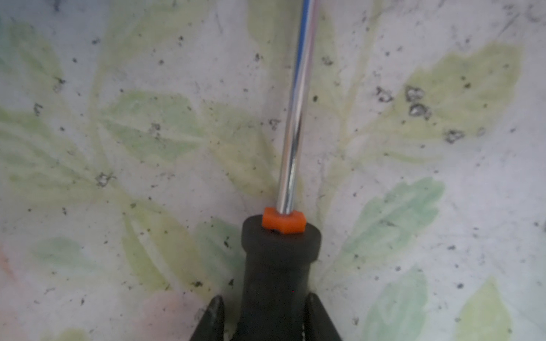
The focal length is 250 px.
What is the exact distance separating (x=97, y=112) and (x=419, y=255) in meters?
0.129

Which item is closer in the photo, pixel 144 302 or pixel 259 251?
pixel 259 251

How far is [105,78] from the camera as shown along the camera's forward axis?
8.5cm

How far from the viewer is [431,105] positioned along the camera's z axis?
89 millimetres

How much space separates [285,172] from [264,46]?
4.1 centimetres

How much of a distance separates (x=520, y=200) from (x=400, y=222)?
44mm

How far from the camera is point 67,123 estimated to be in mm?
87

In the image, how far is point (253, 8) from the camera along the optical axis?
0.274ft

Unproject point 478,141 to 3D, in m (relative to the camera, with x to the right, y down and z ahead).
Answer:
(0.073, -0.010, 0.091)

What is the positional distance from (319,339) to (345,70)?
8.0 cm

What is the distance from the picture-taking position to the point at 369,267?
3.79 inches

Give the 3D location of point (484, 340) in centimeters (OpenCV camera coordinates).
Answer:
(8.4, 6.3, 10.1)

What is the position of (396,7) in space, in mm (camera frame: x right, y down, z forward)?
(41, -51, 84)

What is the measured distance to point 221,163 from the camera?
0.090 metres

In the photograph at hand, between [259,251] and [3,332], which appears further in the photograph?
[3,332]

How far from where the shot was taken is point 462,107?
89mm

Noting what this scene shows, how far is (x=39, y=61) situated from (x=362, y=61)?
0.369 feet

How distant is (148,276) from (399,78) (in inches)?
4.55

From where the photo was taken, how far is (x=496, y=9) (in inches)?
3.35

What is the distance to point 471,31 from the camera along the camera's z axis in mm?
86
